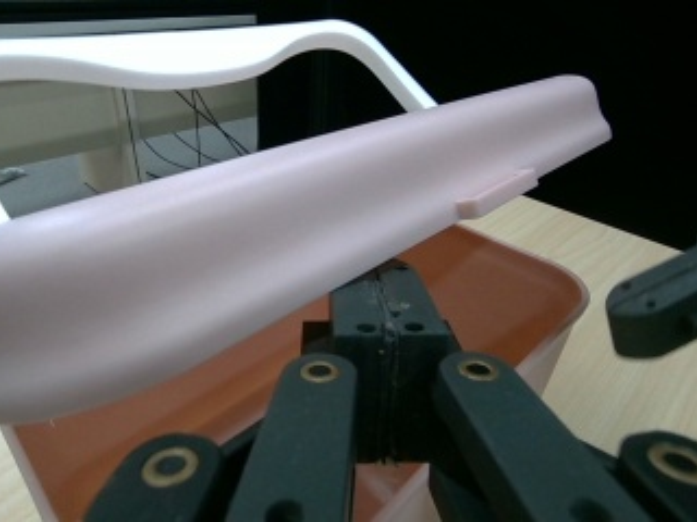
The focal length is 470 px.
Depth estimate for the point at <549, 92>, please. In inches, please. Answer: approx. 6.7 in
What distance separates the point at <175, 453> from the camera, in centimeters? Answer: approx. 5.7 cm
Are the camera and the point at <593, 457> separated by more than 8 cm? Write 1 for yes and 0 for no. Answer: 0
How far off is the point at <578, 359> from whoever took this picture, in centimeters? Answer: approx. 36.2 cm
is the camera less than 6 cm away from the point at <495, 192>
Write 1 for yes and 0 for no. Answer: 0
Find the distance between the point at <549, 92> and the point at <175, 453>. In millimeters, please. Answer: approx. 168 mm
